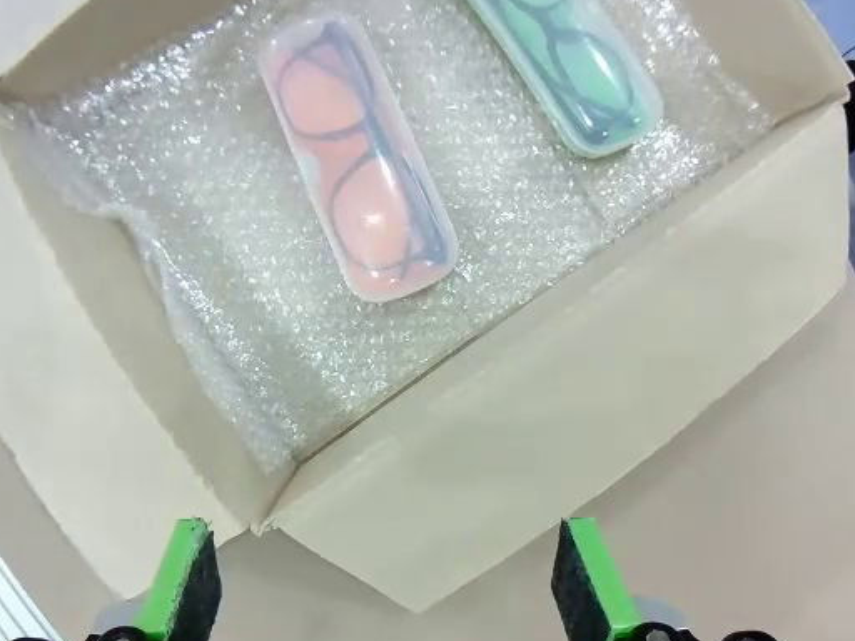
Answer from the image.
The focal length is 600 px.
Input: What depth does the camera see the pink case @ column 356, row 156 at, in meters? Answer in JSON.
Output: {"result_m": 0.31}
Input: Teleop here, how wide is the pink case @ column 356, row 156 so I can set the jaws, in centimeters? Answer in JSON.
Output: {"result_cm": 6}
